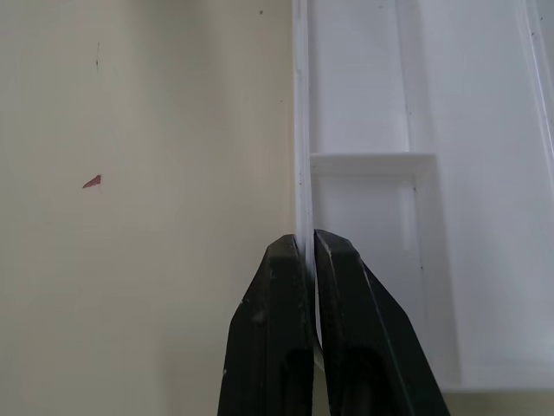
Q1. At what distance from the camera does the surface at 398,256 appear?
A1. Roughly 10.7 centimetres.

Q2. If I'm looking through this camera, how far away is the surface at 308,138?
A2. Roughly 10.9 centimetres.

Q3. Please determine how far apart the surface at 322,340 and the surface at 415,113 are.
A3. Roughly 8.4 centimetres.

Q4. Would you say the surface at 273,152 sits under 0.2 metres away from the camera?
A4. Yes.

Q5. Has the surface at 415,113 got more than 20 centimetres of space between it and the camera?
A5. No.

